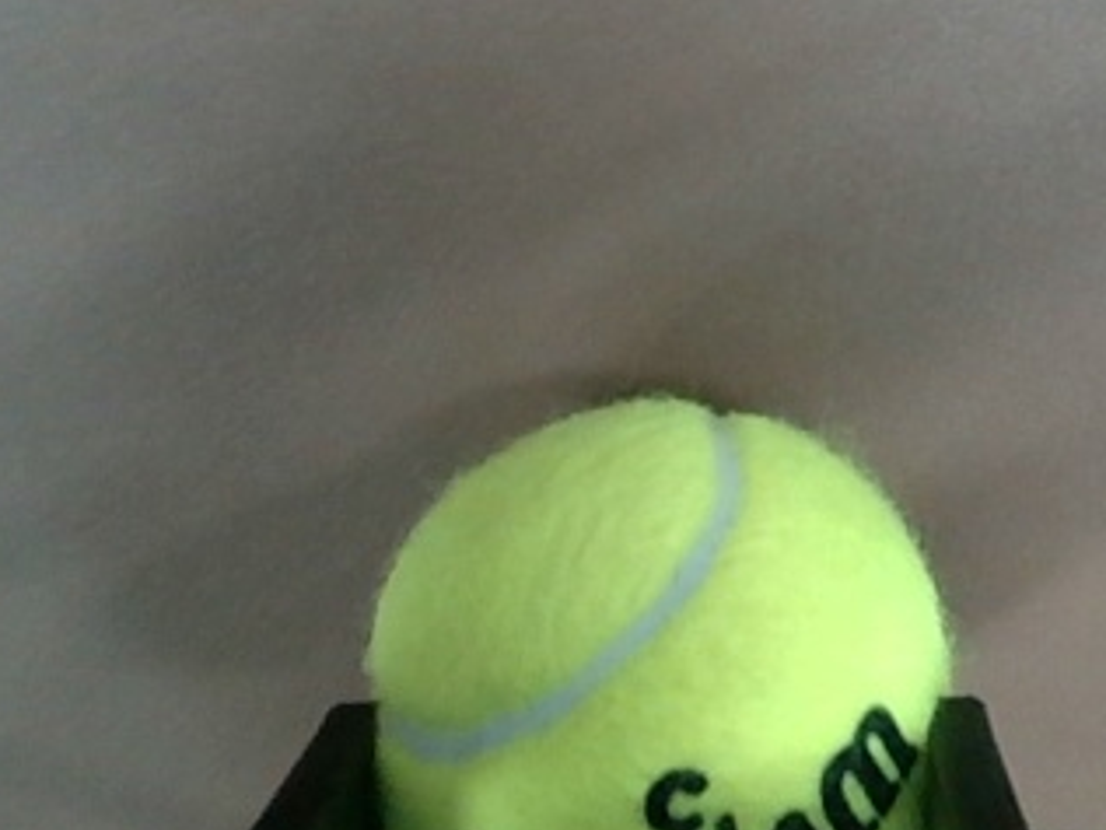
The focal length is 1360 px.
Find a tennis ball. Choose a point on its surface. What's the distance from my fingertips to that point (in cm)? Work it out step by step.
Where the fingertips would meet: at (657, 761), depth ≈ 16.4 cm
Tennis ball: at (656, 656), depth ≈ 12.7 cm
Forward = object depth - fingertip depth = 12.7 - 16.4 = -3.7 cm
Right of the fingertips ≈ 0.2 cm
Down from the fingertips ≈ -2.3 cm
Total distance = √(forward² + right² + down²) = √((-3.7)² + 0.2² + (-2.3)²) = 4.4 cm
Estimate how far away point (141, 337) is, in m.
0.17
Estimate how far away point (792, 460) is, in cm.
15.0
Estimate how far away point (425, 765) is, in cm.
13.3
